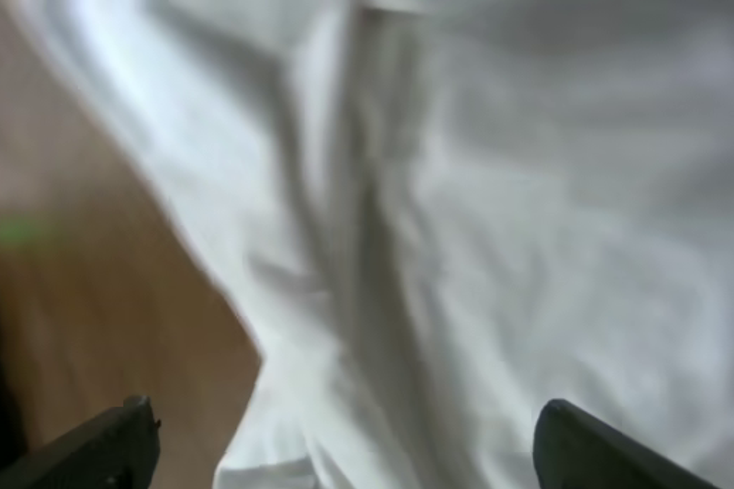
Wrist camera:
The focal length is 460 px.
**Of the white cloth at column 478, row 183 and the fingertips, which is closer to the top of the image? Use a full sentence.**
The white cloth at column 478, row 183 is nearer the top of the image than the fingertips.

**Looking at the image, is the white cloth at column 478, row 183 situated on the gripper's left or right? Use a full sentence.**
In this image, the white cloth at column 478, row 183 sits on the gripper's right.

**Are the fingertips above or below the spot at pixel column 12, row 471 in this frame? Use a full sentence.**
In the frame, the fingertips are above the spot at pixel column 12, row 471.

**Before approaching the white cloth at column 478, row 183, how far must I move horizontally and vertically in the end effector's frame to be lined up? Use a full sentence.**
Aligning the claw with the white cloth at column 478, row 183 in the gripper frame takes 4.3 cm to the right and 2.9 cm up.

